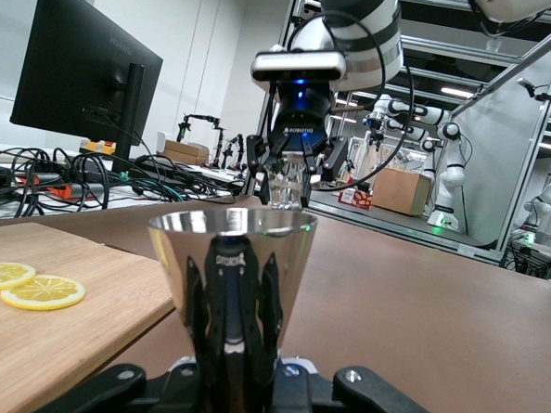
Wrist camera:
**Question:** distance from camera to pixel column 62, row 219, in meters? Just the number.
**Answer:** 0.548

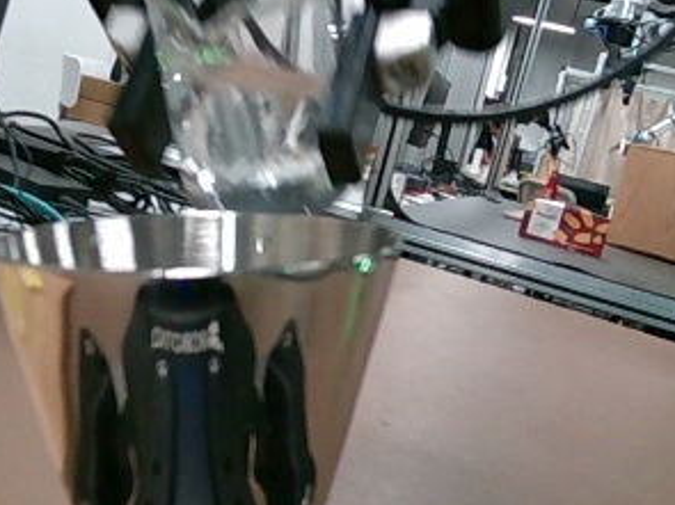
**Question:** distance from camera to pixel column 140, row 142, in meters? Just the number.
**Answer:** 0.257

